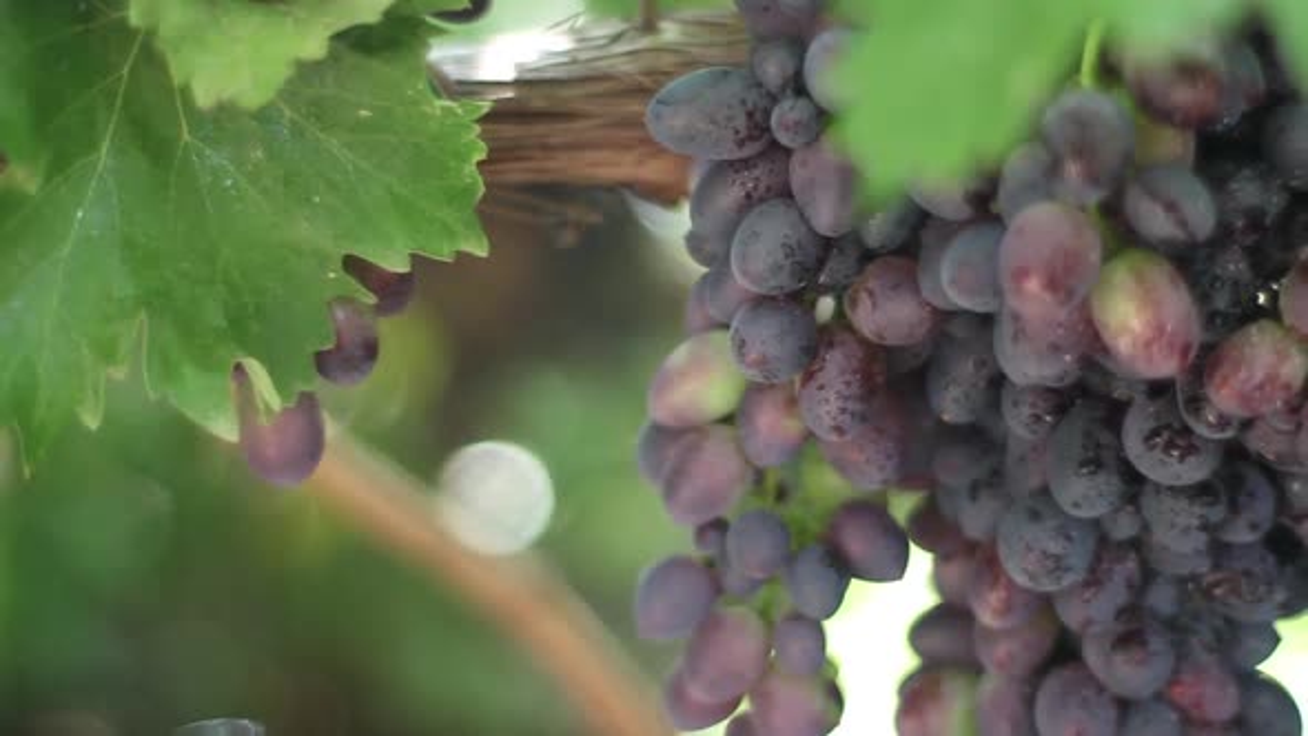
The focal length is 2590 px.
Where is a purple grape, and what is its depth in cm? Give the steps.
Position in the image: (712, 114)
Edges: (646, 116), (770, 111)
Span in pixels = √((770 - 646)² + (116 - 111)²) = 124 px
Actual span ≈ 2.3 cm
Depth = focal length · actual span / span in pixels = 2590 · 2.3 / 124 = 48.0 cm
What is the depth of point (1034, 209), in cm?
42.7
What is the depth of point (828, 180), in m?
0.46
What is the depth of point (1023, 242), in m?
0.43
